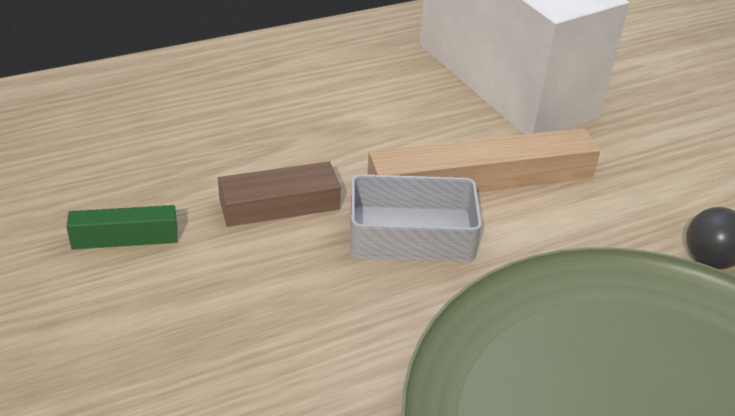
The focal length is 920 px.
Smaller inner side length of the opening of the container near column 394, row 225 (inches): 1.9
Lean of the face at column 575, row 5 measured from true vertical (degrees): 90
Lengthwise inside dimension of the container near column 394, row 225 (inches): 3.0
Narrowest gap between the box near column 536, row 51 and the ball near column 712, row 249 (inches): 5.4
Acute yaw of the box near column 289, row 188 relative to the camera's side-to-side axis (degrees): 16
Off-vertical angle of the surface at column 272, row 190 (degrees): 90
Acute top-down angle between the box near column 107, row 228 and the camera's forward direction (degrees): 79
